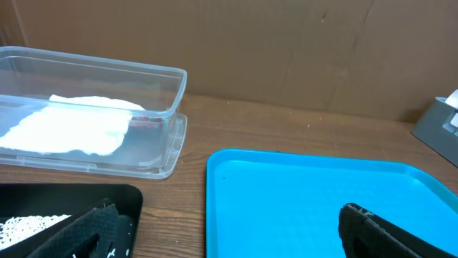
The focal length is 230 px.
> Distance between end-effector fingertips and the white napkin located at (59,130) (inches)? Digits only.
12.0
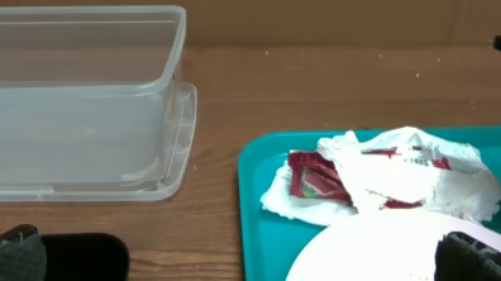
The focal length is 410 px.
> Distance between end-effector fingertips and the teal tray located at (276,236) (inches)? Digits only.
8.6
